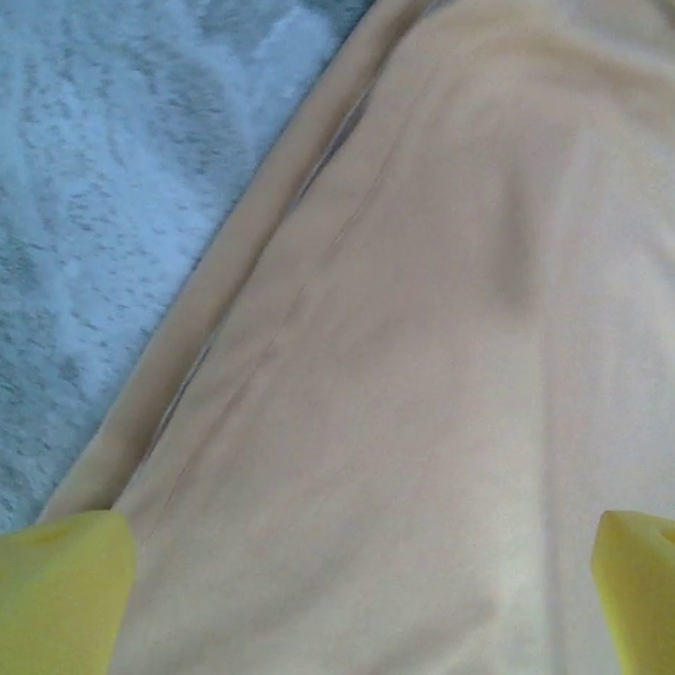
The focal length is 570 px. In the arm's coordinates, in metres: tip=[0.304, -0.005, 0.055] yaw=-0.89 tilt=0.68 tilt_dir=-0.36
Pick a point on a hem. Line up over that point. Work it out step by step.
Hem: pixel (218, 315)
Where the gripper would land: (253, 465)
Offset right in the image ≈ -0.007 m
Offset up in the image ≈ 0.034 m
Image right, in the arm's axes = (cos(yaw), sin(yaw)) = (cos(-0.89), sin(-0.89)) = (0.629, -0.777)
Image up, in the arm's axes = (-sin(yaw), cos(yaw)) = (0.777, 0.629)
Move = offset right × image right + offset up × image up = -0.007 × (0.629, -0.777) + 0.034 × (0.777, 0.629) = (0.022, 0.027) m
New position = tip + move = (0.304, -0.005) + (0.022, 0.027) = (0.326, 0.022) m
Length of the move = √(0.022² + 0.027²) = 0.035 m
Lined up already (within 0.02 m)? 0.035 ≥ 0.02, so no
